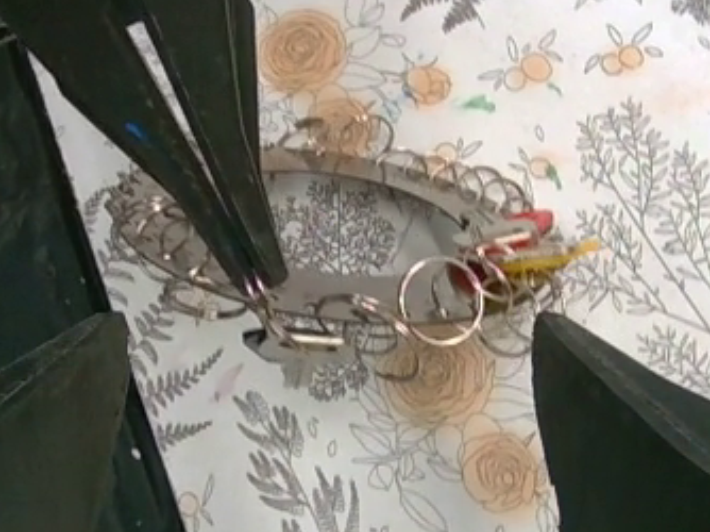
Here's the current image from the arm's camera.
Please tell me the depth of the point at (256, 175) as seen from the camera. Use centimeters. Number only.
18.2
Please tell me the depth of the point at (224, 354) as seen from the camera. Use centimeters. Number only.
32.5
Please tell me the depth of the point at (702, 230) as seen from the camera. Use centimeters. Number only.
30.7
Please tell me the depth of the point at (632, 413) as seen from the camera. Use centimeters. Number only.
9.9
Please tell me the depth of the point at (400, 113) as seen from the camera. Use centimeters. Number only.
33.8
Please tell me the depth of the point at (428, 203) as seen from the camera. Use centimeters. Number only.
32.2
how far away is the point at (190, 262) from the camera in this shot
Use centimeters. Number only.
31.9
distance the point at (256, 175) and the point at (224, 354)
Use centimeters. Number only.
15.6
